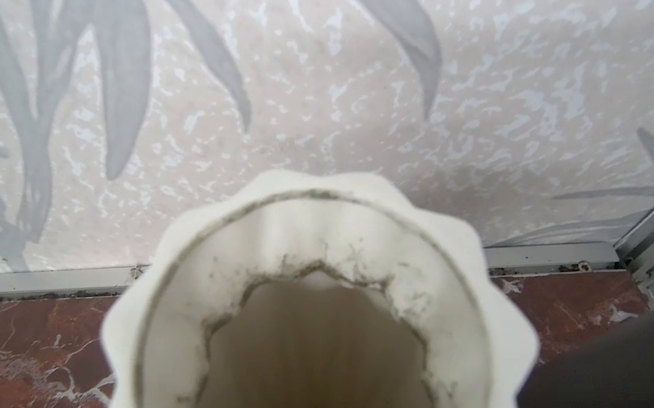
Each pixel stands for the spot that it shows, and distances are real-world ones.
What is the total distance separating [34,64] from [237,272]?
230mm

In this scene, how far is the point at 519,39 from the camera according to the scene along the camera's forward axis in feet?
0.804

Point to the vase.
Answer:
(460, 335)

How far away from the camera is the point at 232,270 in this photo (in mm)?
80

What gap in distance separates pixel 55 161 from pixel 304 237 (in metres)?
0.276

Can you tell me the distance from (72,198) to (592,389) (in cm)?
34.8

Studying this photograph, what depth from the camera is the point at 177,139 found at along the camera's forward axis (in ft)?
0.894

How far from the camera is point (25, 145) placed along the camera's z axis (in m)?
0.265

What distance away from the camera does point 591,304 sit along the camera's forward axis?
33.2cm

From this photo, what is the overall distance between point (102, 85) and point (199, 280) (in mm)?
217

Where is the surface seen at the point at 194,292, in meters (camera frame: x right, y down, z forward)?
(-0.027, 0.017, 0.074)

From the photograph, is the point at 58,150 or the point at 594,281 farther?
the point at 594,281

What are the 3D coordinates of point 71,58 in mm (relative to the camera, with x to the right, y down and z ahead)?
(-149, -78, 227)

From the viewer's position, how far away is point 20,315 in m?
0.309

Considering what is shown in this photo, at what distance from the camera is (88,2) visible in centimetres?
20.8

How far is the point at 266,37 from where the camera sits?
230 millimetres

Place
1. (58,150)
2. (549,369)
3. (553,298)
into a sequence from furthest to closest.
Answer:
(553,298)
(58,150)
(549,369)

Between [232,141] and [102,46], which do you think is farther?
[232,141]
